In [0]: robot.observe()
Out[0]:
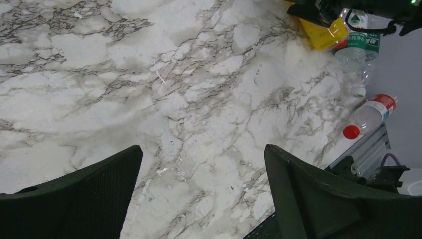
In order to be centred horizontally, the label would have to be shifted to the left.
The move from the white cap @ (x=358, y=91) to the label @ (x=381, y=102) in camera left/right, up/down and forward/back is 3.7 centimetres right, 3.3 centimetres down and 3.8 centimetres back.
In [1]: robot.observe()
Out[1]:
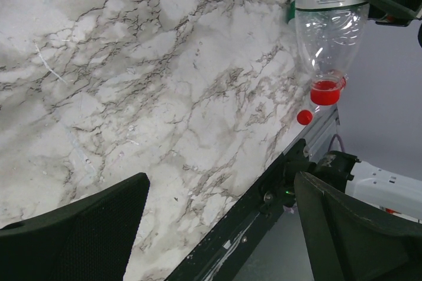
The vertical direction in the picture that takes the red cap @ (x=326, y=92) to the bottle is up.
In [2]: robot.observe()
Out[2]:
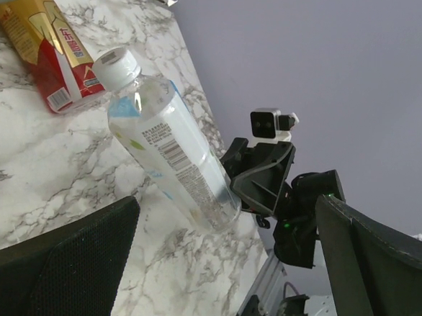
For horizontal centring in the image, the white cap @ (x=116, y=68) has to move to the right.
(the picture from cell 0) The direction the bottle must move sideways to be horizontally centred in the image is left.
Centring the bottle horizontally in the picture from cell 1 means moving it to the left.
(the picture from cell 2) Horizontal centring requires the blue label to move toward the right.
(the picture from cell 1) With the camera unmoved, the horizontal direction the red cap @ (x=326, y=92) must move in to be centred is left.
